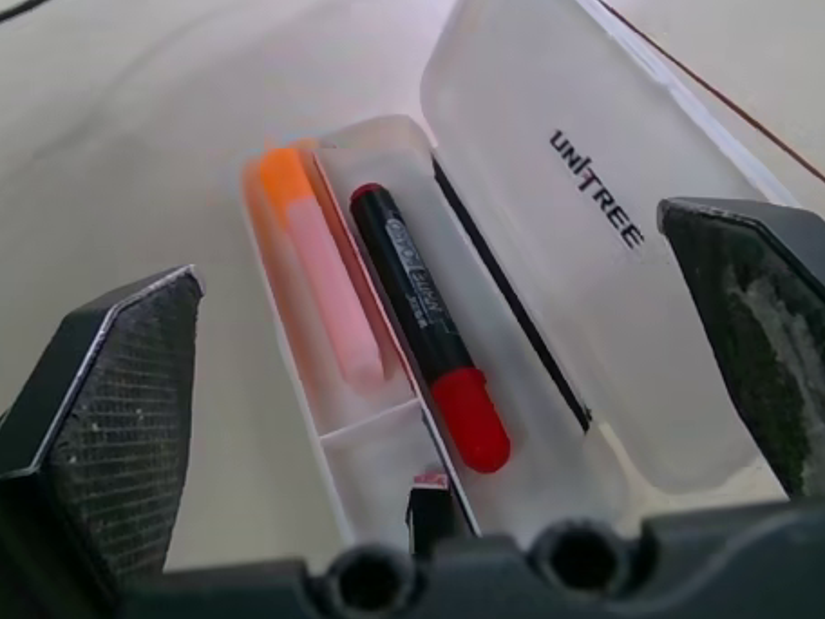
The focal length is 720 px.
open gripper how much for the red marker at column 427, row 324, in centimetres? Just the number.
1.7
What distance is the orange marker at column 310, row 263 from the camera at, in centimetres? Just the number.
26.4
